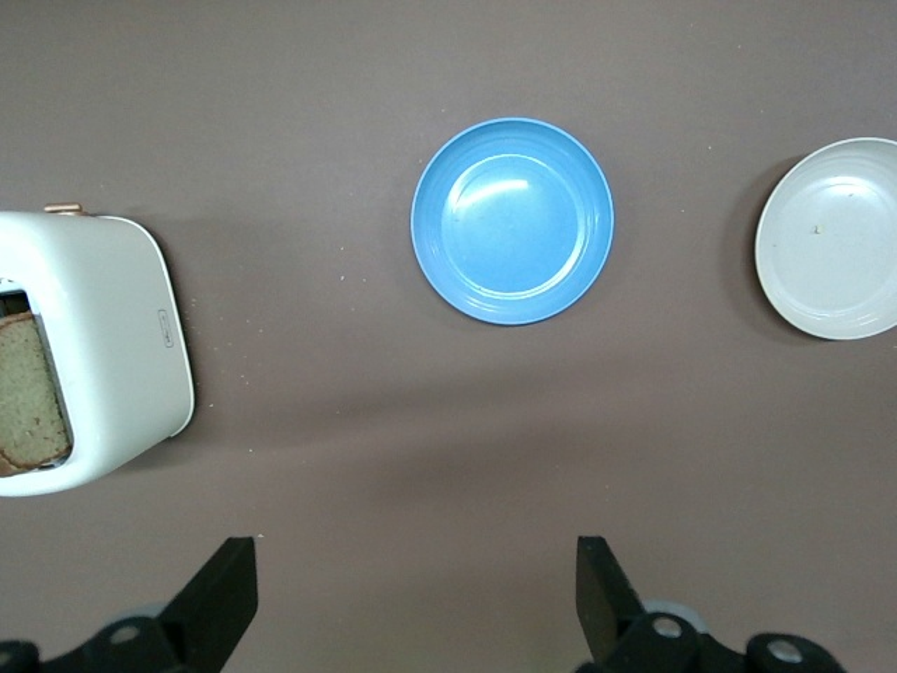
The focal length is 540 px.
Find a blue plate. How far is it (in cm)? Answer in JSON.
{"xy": [512, 209], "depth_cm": 54.6}
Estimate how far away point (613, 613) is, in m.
0.12
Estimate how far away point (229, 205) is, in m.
0.55
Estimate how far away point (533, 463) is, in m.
0.59
